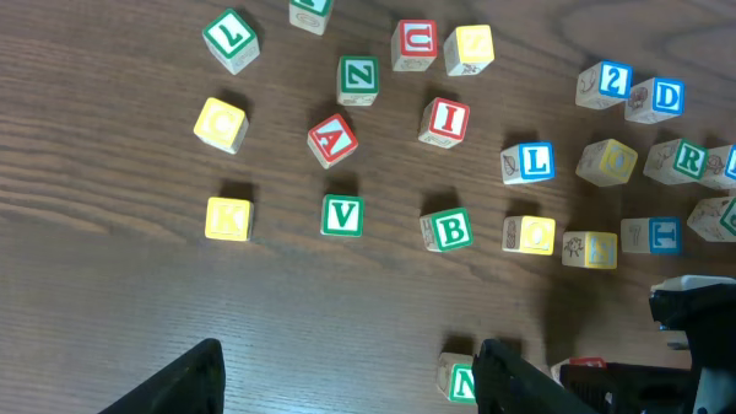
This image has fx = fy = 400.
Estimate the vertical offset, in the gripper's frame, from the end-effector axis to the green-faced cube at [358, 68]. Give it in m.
Move 0.043 meters up.
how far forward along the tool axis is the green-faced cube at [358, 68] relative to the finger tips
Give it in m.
0.262 meters ahead.
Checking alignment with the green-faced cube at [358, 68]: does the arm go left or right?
The answer is right.
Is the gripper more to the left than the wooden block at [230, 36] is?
no
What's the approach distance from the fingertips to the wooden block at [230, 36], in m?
Something like 0.259 meters.
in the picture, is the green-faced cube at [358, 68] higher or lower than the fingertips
The green-faced cube at [358, 68] is higher in the picture.
